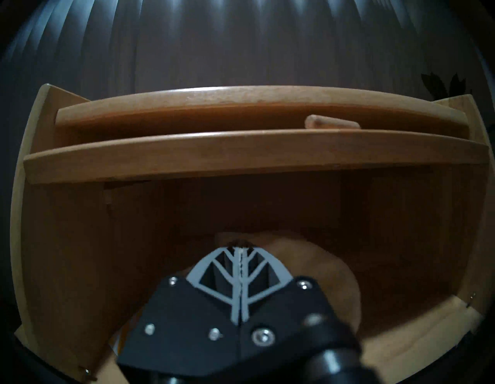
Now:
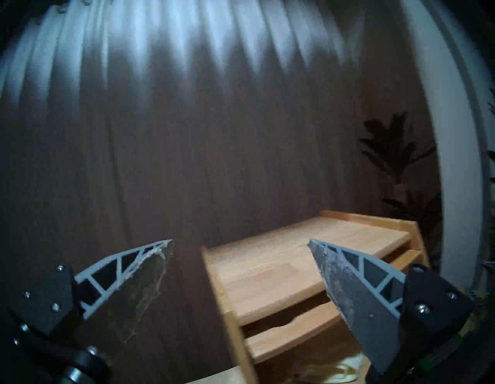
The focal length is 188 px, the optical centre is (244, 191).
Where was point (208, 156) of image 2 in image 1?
hidden
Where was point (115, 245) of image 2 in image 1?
hidden
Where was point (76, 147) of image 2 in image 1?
[103, 69]
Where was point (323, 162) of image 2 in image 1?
hidden
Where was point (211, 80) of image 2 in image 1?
[246, 11]
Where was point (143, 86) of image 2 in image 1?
[174, 15]
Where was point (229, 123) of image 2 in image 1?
[259, 54]
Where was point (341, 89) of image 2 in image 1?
[400, 44]
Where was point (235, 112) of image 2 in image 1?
[268, 43]
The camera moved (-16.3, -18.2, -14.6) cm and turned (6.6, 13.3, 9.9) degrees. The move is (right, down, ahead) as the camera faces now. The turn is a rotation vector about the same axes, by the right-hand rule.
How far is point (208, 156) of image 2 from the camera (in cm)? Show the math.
Match in image 1: hidden, so can't triangulate
Depth ≈ 106.7 cm
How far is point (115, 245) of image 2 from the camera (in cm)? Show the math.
Match in image 1: hidden, so can't triangulate
Depth ≈ 88.1 cm
